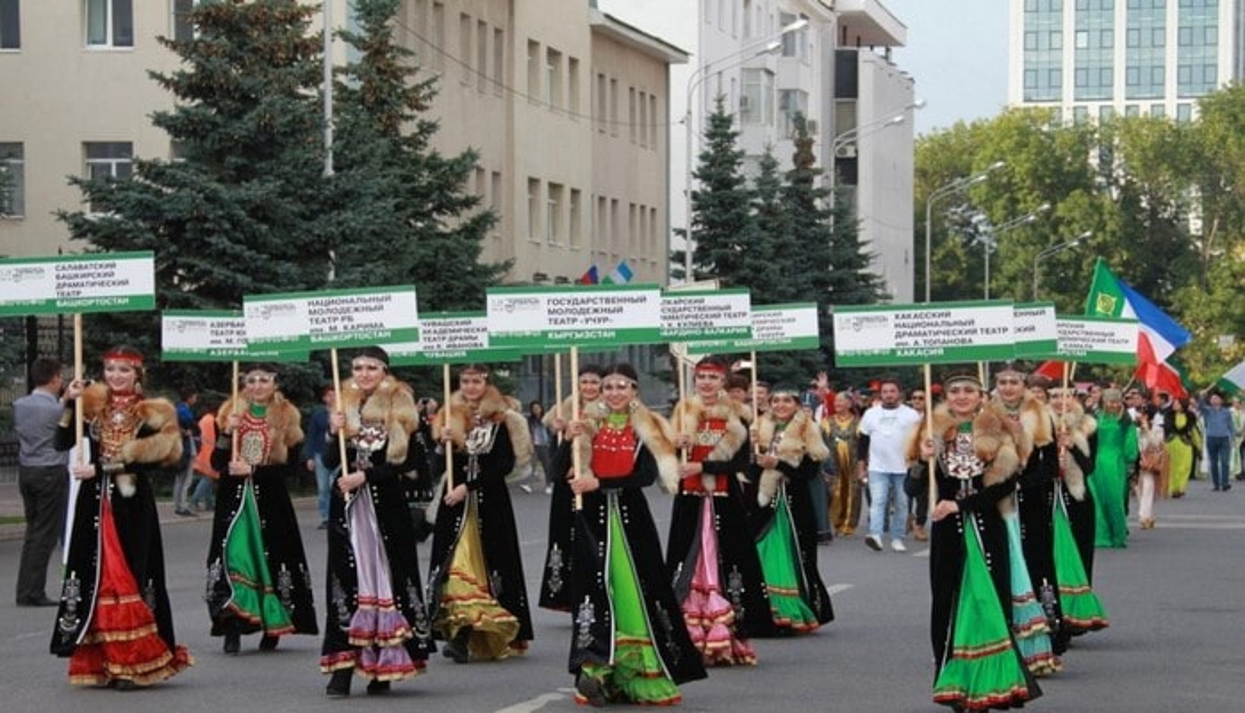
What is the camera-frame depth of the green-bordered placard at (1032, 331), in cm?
1667.2
